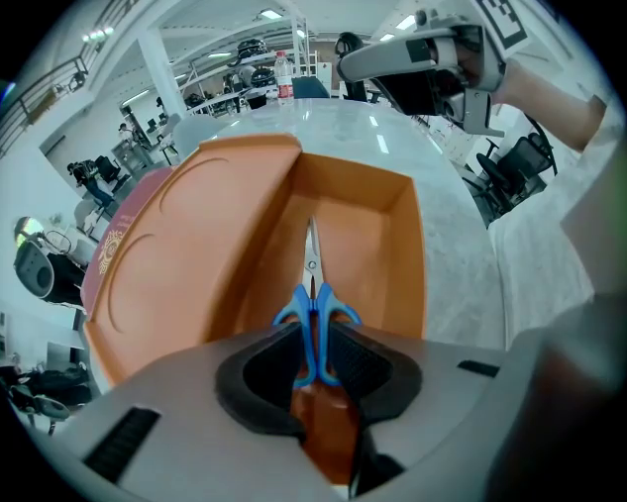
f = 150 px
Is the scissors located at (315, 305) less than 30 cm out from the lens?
yes
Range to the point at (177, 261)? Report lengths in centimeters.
about 8.2 cm
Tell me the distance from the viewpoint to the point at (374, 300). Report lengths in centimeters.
about 12.4 cm
